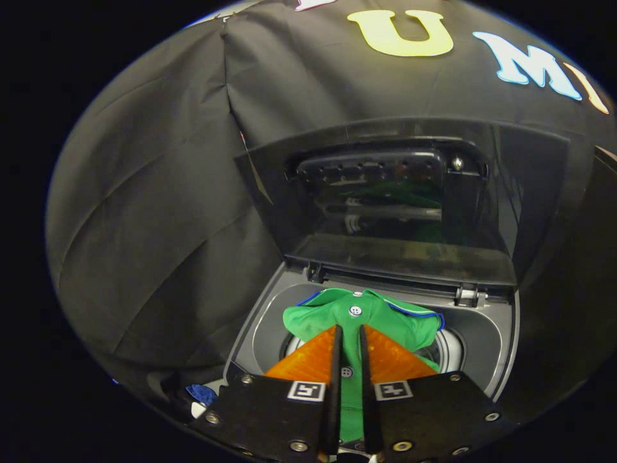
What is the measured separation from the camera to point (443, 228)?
0.604ft

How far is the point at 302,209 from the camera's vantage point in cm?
25.6

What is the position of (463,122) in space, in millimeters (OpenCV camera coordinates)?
(111, -101, 108)

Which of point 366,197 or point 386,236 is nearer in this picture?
point 366,197

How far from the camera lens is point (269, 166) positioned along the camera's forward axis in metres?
0.231

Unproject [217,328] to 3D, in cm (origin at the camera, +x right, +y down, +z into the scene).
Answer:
(-37.2, 40.9, 67.3)

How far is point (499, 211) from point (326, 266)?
0.239m

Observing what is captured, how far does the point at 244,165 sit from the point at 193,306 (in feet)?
2.061

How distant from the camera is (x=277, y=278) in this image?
326mm

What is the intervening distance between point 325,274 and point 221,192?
19.55 inches

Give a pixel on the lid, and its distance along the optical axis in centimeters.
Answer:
[401, 205], 19.0 centimeters

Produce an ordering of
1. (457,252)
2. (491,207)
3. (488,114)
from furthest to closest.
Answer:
(488,114) → (457,252) → (491,207)

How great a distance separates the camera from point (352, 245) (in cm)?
26.4

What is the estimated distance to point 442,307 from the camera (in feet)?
0.644

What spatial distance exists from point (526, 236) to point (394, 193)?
0.155 metres

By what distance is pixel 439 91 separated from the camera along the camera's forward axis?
38.5cm

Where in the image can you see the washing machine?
[496, 350]

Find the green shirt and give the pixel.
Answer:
(356, 318)

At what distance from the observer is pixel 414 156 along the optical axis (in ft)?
0.480

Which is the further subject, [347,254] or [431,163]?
[347,254]
